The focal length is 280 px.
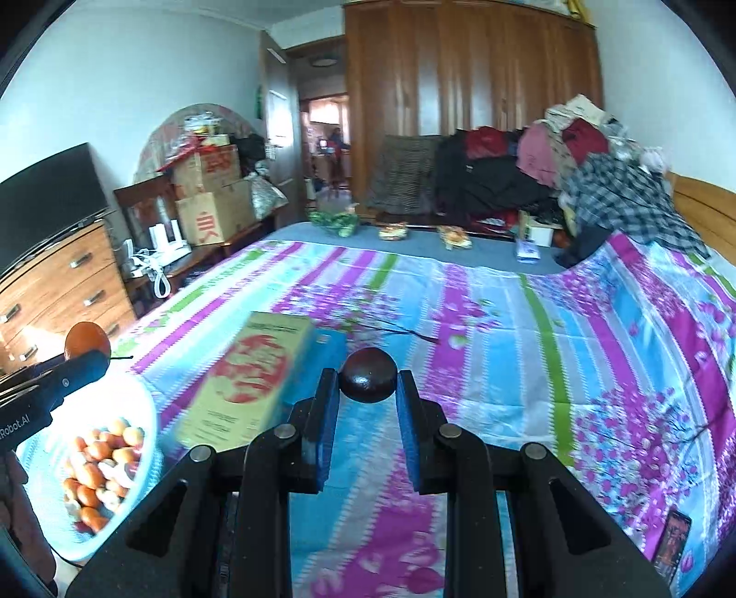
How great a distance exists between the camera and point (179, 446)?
338mm

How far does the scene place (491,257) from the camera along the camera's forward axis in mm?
966

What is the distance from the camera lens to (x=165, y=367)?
494mm

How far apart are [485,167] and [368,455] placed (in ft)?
4.71

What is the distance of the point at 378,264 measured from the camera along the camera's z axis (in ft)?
3.00

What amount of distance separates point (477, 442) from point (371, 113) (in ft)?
7.14

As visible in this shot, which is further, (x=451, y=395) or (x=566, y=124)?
(x=566, y=124)

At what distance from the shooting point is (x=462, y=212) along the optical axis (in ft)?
4.68

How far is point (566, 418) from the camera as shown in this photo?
0.37 metres

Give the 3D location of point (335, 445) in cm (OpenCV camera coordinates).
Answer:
(-4.6, 20.2, 37.5)

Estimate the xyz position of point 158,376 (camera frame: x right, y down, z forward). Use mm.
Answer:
(-444, 148, 469)

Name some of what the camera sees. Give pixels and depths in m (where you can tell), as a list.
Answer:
- wide bed (598, 331): 0.555 m
- light blue basket (143, 414): 0.267 m
- phone (673, 543)
- blue box (327, 345): 0.454 m
- yellow box (253, 382): 0.334 m
- dark plum (369, 375): 0.115 m

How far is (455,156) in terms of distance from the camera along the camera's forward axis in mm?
1332

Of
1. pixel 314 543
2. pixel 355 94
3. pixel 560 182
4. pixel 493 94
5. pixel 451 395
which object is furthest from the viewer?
pixel 355 94

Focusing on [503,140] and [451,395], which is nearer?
[451,395]

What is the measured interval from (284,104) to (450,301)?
2.45 m

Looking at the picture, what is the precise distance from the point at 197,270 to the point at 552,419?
1619 mm

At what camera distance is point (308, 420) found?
84 millimetres
